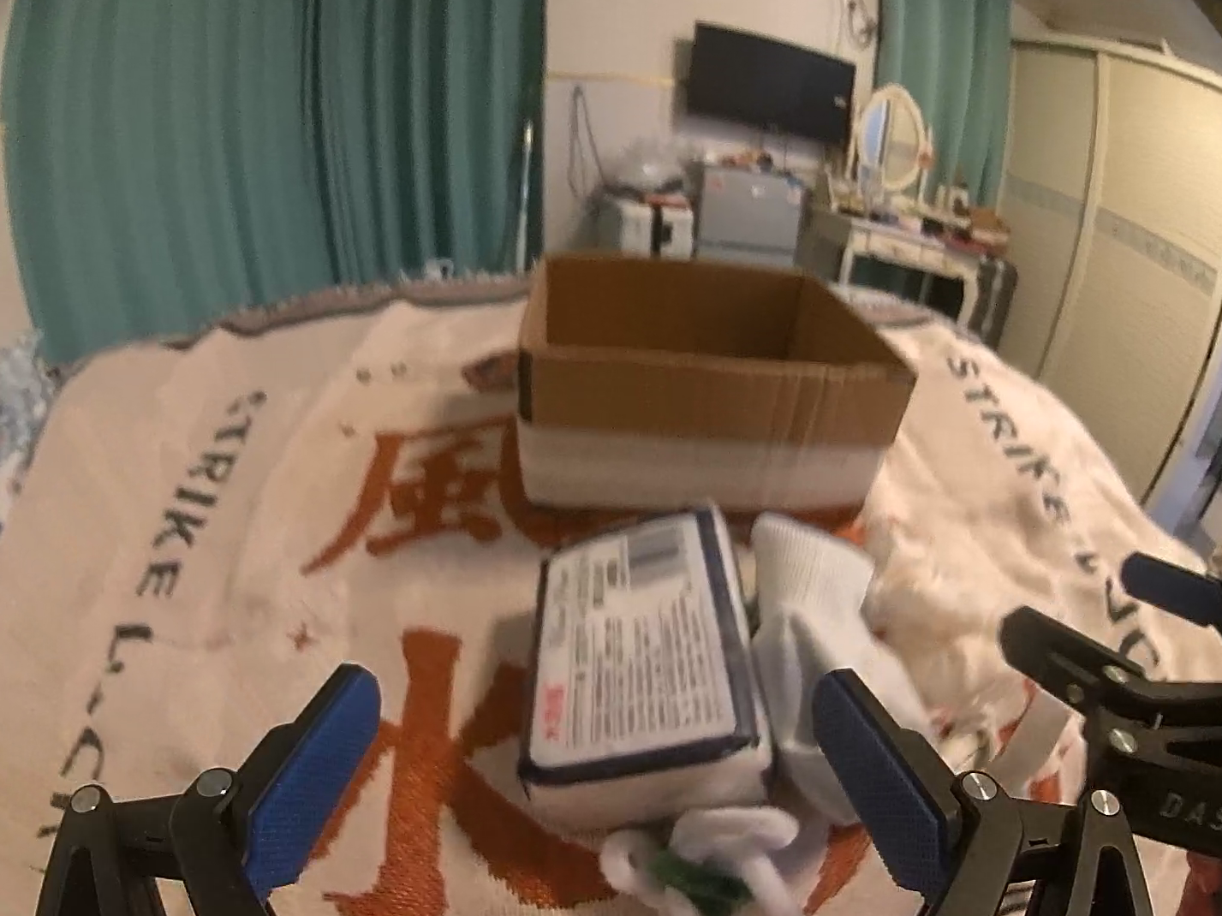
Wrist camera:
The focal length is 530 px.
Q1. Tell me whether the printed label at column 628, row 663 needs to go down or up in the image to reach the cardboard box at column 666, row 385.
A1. up

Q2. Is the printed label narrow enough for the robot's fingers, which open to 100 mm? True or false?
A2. true

